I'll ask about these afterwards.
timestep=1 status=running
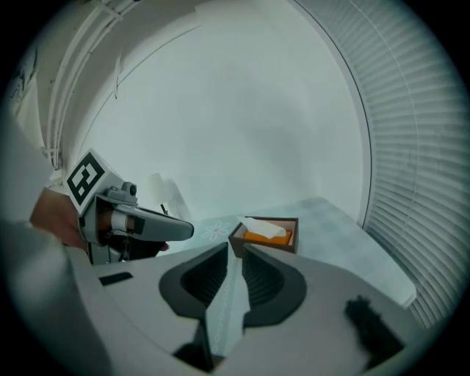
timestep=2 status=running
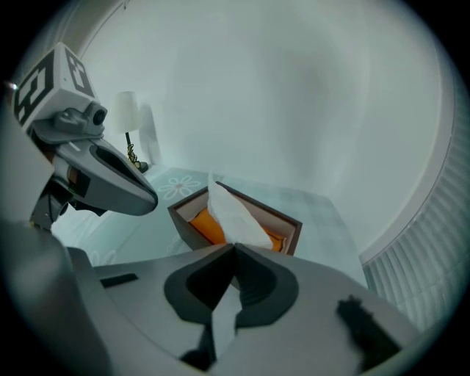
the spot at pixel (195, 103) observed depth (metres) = 0.345
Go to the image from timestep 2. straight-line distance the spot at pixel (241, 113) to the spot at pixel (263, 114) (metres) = 0.077
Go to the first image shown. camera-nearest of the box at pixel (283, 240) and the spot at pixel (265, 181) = box at pixel (283, 240)
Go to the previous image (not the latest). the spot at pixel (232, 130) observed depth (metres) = 0.535
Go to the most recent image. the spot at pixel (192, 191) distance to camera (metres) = 0.374
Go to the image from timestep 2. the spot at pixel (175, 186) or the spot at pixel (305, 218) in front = spot at pixel (305, 218)
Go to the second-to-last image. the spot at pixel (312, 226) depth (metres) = 0.385
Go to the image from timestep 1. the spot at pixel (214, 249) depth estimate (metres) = 0.094
